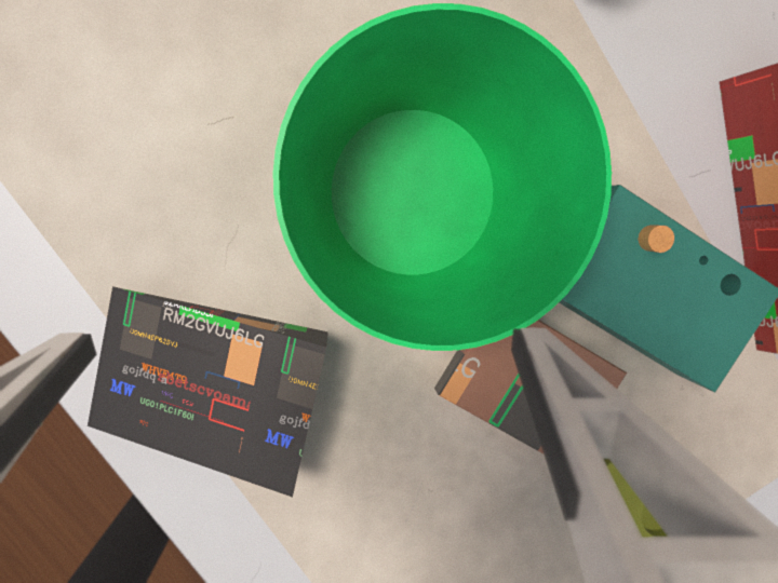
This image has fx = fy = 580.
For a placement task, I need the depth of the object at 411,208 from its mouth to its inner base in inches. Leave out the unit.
3
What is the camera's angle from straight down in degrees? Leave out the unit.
9
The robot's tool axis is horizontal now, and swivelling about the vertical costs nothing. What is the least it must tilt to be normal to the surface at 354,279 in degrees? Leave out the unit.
13
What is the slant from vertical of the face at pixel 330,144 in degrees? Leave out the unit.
15
